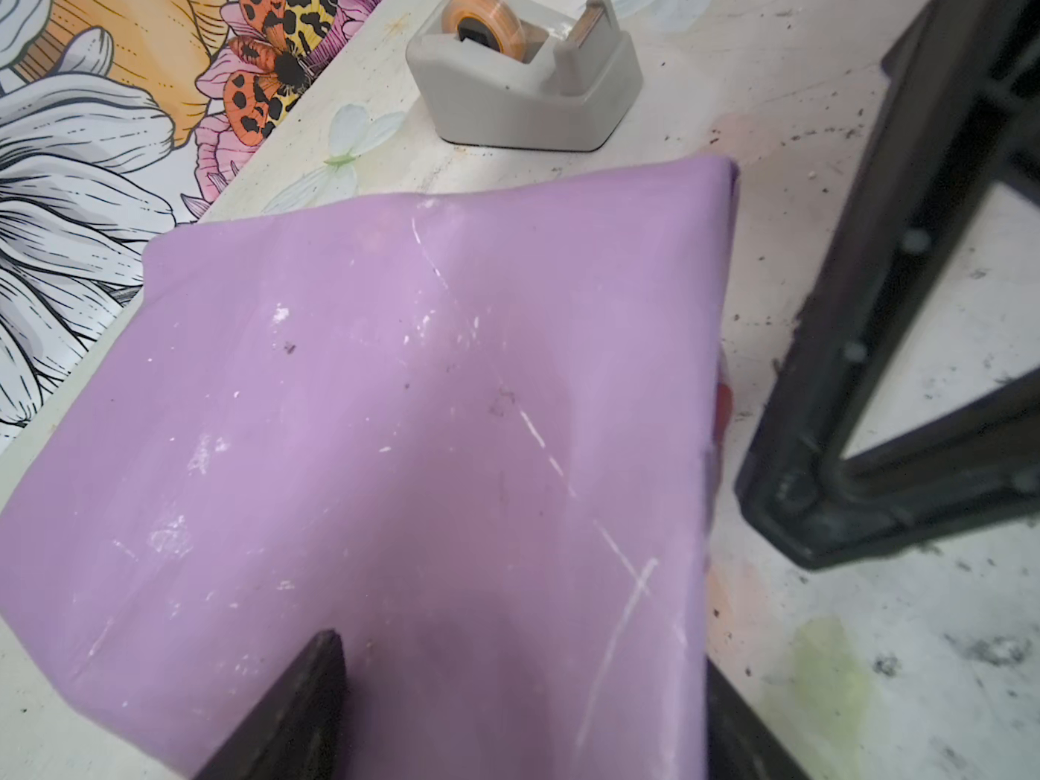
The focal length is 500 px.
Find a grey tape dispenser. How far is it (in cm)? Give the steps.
Position in the image: (526, 78)
Edge pixels: (406, 60), (643, 75)
Apparent size = sqrt((643 - 406)^2 + (75 - 60)^2) = 237 px
True size ≈ 12.3 cm
Distance = focal length * true size / apparent size = 500 * 12.3 / 237 = 25.9 cm
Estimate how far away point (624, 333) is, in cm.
9.4
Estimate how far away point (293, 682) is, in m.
0.079
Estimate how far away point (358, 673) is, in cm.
9.4
